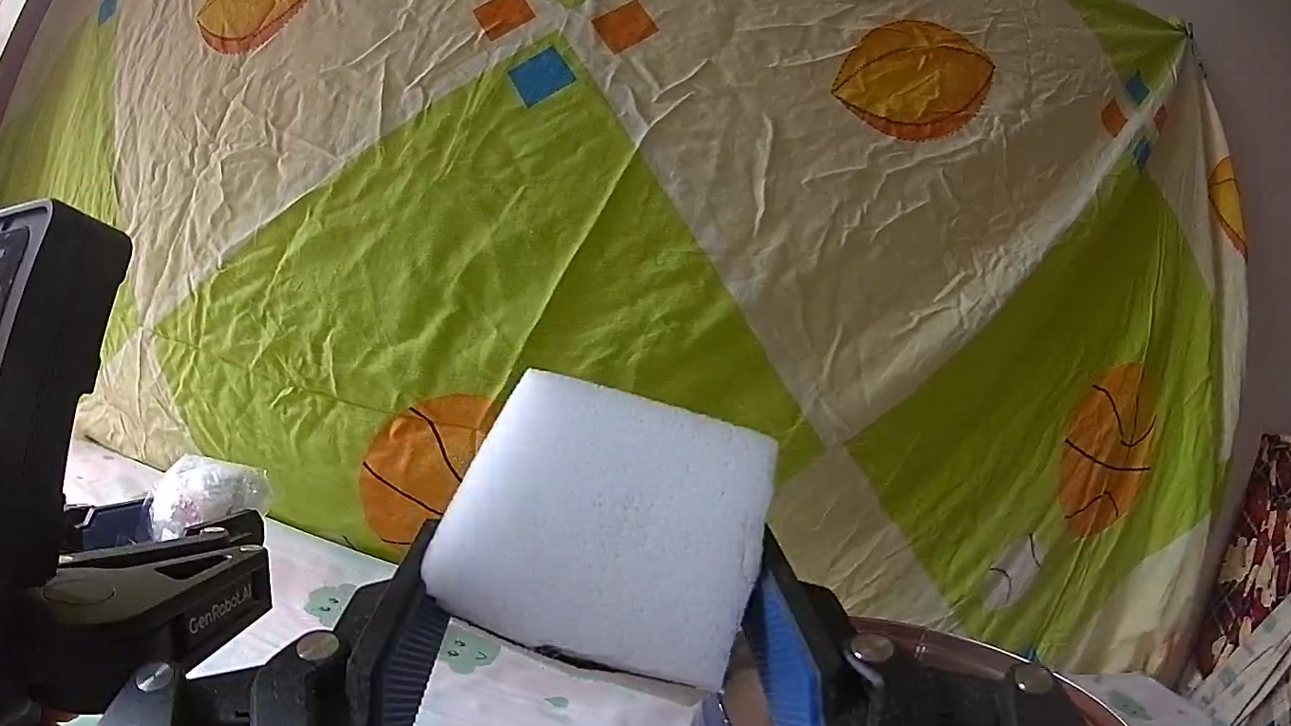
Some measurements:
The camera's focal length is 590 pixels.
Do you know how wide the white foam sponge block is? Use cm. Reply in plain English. Measured across, the white foam sponge block comes to 5.8 centimeters.
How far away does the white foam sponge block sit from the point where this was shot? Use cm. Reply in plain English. The white foam sponge block lies at roughly 10.2 centimeters from the camera.
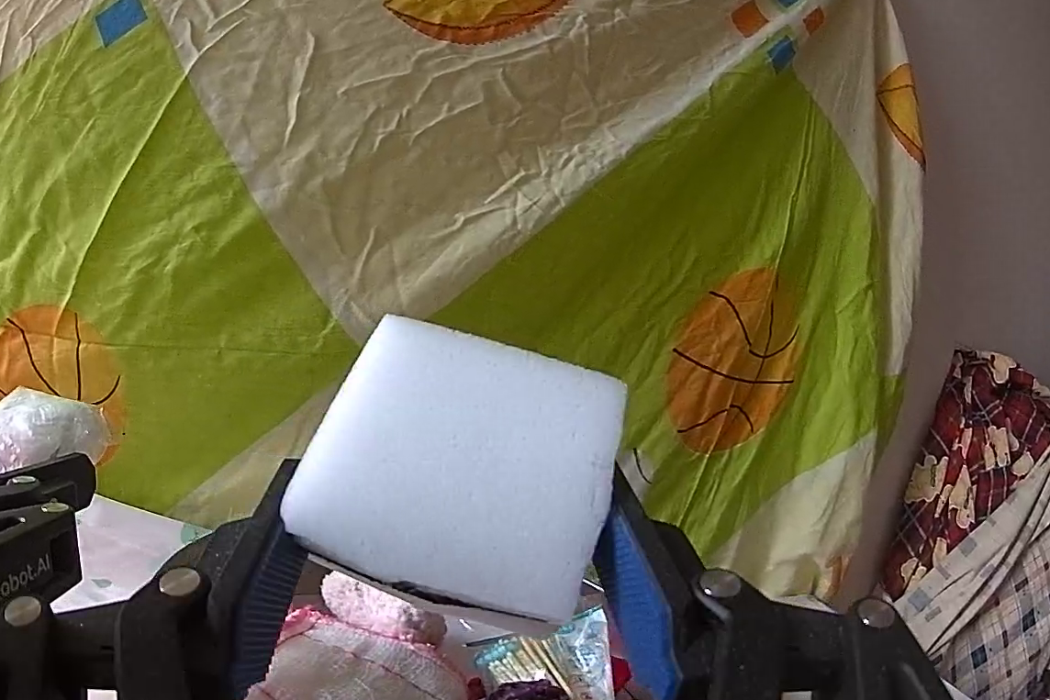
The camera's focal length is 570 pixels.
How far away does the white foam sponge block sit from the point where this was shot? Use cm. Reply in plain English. The white foam sponge block lies at roughly 10.2 centimeters from the camera.
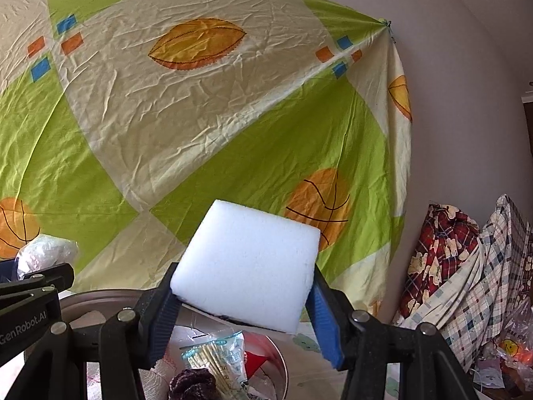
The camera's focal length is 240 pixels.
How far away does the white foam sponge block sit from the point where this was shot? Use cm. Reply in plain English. The white foam sponge block lies at roughly 10.2 centimeters from the camera.
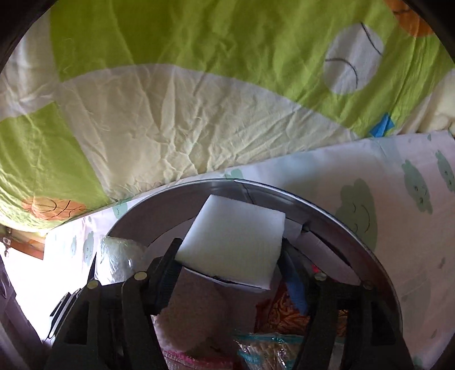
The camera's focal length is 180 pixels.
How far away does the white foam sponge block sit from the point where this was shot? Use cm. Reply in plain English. The white foam sponge block lies at roughly 10.1 centimeters from the camera.
